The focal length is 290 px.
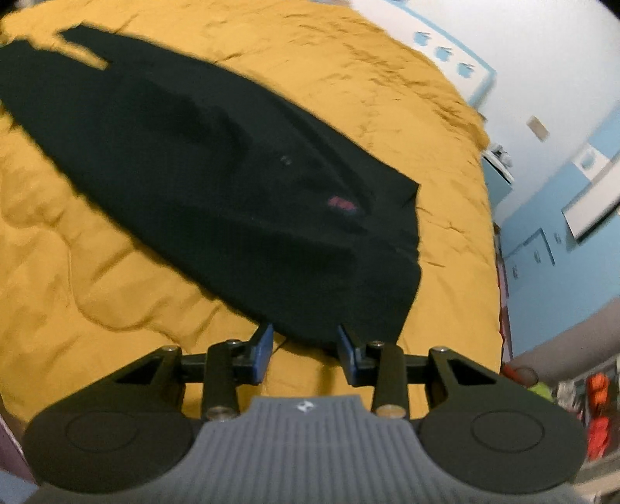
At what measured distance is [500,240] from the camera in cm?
184.1

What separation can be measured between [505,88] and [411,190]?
5.883 ft

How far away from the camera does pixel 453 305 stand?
1.033 feet

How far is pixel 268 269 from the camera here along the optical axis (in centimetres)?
20.9

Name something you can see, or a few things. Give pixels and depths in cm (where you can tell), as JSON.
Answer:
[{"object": "yellow bedspread", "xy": [97, 291], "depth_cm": 14.3}, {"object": "small pink label", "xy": [341, 204], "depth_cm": 30.3}, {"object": "blue wall", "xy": [562, 252]}, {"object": "pants", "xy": [233, 186]}]

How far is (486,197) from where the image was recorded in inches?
28.17

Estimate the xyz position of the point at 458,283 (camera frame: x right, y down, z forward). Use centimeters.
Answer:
(19.9, 3.0, 34.2)

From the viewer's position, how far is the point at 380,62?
3.527ft

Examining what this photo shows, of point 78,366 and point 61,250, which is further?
point 61,250

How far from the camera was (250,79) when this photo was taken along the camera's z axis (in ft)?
1.437

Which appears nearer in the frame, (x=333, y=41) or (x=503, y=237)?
(x=333, y=41)

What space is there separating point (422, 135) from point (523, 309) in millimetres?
1146

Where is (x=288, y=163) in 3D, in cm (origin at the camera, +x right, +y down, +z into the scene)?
(-2.2, -10.7, 30.3)

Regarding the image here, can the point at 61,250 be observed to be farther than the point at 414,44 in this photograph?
No

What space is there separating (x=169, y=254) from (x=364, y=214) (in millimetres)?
216

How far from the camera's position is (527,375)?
1.027 meters

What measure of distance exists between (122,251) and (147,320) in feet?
0.162

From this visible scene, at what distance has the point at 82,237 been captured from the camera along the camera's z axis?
149mm
